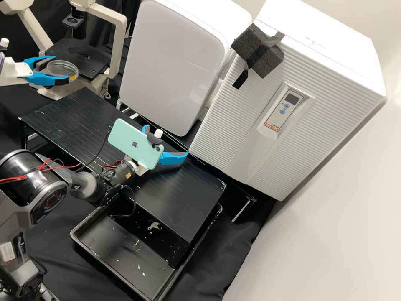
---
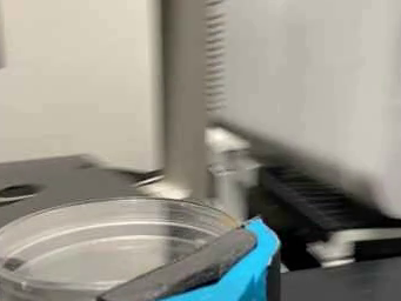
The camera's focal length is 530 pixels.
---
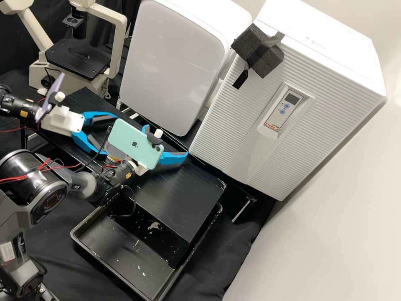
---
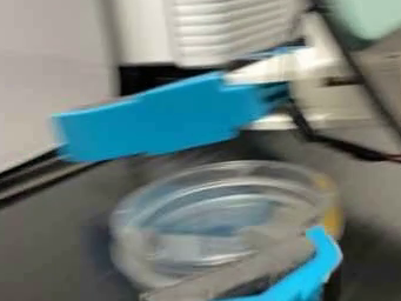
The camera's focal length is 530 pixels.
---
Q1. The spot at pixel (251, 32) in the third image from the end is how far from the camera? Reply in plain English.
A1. 474 mm.

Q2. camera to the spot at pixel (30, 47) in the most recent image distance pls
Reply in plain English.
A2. I'd say 413 mm.

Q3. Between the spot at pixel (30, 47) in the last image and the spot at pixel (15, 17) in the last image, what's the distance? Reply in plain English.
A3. Around 23 mm.

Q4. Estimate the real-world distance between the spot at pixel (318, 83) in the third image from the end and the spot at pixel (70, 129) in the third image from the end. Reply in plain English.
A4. The distance is about 747 mm.

